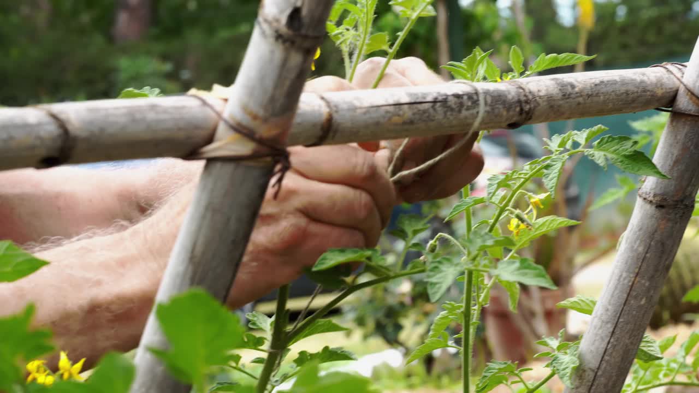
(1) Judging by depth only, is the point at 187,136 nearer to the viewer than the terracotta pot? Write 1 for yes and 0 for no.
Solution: 1
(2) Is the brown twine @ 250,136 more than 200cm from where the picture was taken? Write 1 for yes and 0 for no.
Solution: 0
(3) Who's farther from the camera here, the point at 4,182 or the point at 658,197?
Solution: My answer is the point at 4,182.
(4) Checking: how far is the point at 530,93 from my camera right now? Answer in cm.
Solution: It's about 93.4cm away.
